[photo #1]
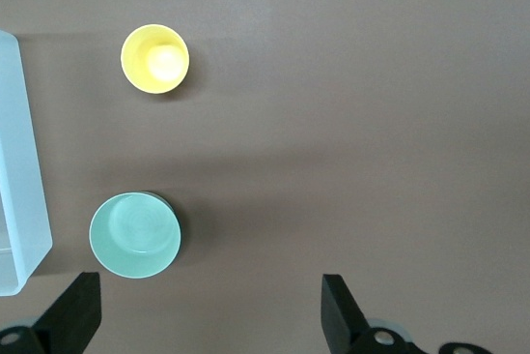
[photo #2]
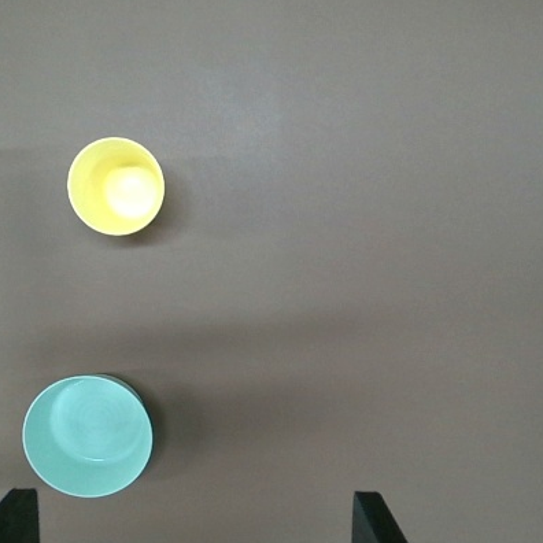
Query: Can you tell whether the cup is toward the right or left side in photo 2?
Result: Left.
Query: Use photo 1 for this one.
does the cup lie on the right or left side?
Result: Left.
